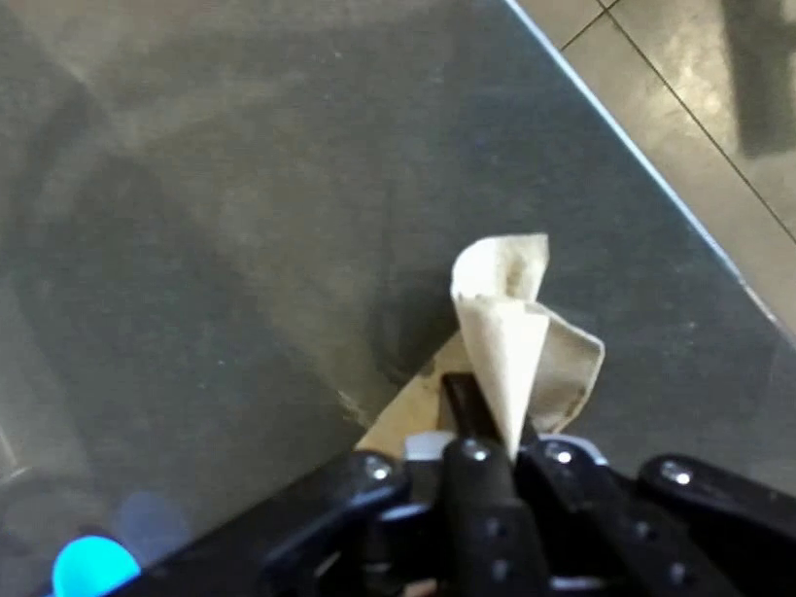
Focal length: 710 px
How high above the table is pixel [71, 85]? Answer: Relative to the table, the height of pixel [71, 85] is 0 cm.
